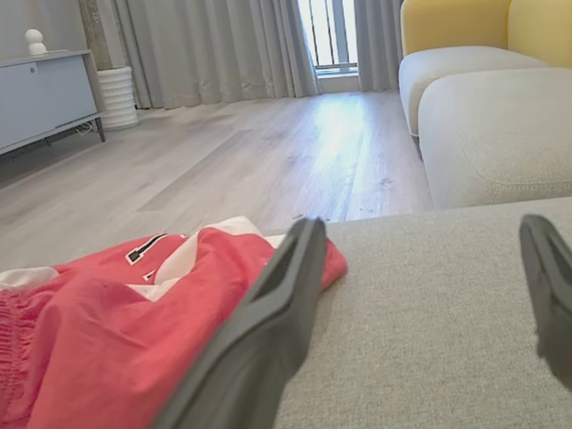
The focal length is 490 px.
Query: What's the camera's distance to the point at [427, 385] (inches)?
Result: Roughly 10.2 in from the viewpoint.
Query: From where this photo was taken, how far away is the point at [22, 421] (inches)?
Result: Around 10.0 in.
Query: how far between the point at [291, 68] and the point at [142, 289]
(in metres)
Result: Approximately 3.671 m.
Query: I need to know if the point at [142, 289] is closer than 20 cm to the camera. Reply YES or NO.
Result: NO
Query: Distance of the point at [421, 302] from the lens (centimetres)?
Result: About 33.0 cm from the camera.
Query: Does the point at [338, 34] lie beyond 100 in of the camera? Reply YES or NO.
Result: YES
